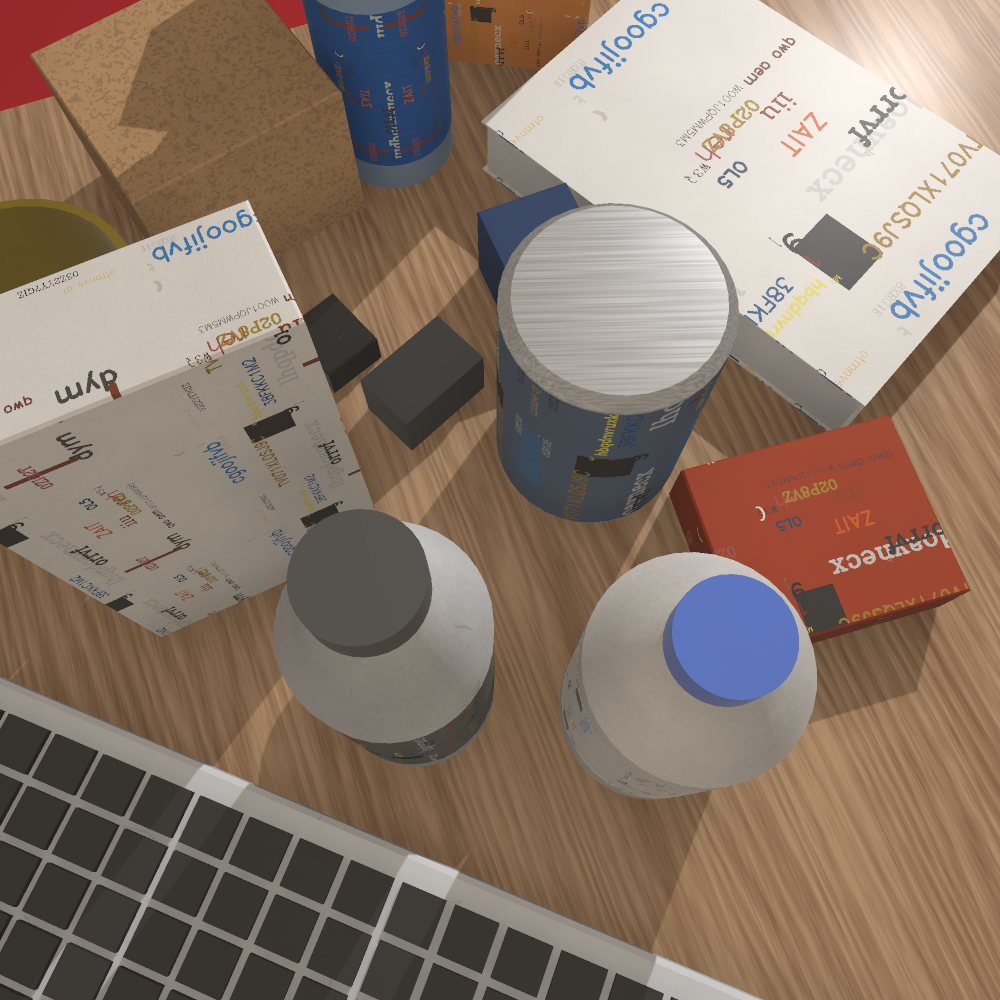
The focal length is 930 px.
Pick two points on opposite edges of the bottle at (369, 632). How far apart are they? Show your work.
True span: about 5.8 cm
Edges: (277, 607), (493, 666)
Span in the image = sqrt((493 - 277)^2 + (666 - 607)^2) = 224 px
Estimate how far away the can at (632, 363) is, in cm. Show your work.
True span: about 6.9 cm
Edges: (497, 362), (724, 364)
Span in the image = sqrt((724 - 497)^2 + (364 - 362)^2) = 227 px
Distance = focal length * true span / span in the image = 930 * 6.9 / 227 = 28.3 cm
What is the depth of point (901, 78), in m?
0.45
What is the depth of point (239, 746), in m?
0.34
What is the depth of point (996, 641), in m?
0.36
